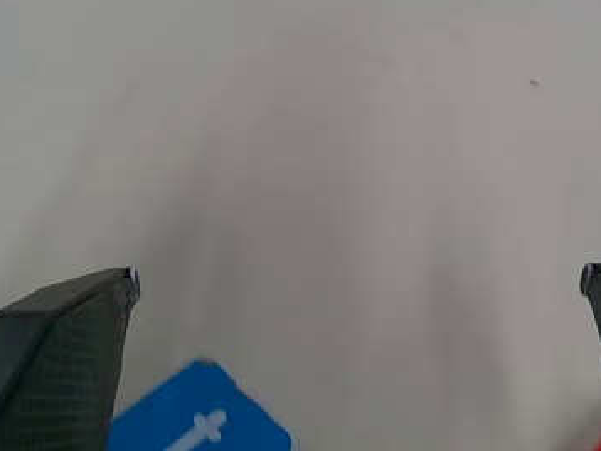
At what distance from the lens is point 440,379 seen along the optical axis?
16.6 cm

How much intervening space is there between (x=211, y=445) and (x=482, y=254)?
0.329ft

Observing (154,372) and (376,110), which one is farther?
(376,110)

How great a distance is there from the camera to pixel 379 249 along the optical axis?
0.20 meters

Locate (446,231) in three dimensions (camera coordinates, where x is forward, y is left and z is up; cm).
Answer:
(20.6, -4.6, -0.2)

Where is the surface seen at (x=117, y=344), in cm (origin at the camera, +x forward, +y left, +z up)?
(9.9, 2.7, -1.7)

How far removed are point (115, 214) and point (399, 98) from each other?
0.384ft

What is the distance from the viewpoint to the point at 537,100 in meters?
0.26

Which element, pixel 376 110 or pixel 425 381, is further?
pixel 376 110

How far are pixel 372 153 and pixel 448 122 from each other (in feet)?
0.12

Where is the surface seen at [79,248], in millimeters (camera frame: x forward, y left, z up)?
(196, 64, -7)

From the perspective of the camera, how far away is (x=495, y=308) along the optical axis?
0.599 feet

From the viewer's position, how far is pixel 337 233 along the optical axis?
204 mm

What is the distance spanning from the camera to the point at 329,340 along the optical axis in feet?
0.57

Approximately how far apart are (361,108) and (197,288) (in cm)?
10.4

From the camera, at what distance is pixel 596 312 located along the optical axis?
0.10m

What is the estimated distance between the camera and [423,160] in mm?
230

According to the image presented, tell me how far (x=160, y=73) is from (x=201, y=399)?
154mm

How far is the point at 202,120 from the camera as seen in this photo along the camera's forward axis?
24.3cm
